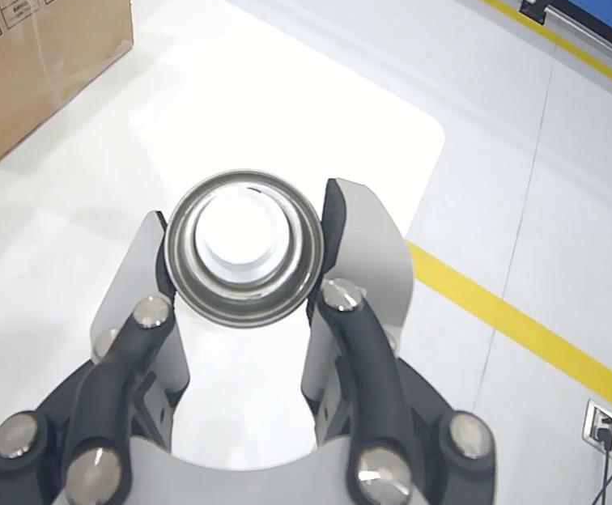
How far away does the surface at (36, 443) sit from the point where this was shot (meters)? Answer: 0.067 meters
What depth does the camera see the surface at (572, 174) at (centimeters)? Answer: 153.3 centimeters
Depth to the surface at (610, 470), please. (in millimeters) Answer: 1093 millimeters
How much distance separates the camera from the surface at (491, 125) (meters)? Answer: 1.505 meters
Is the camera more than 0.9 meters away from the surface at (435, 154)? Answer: no
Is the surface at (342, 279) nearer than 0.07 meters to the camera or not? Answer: no
